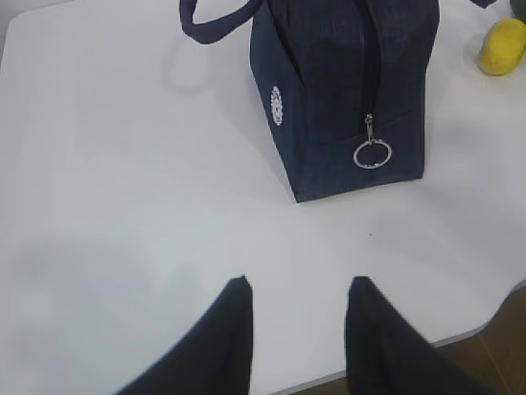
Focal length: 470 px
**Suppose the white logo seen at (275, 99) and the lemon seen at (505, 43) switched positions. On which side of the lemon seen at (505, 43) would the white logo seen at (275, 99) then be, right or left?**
right

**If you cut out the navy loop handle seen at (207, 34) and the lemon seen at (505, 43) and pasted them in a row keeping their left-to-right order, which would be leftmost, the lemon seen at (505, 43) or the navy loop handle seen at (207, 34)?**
the navy loop handle

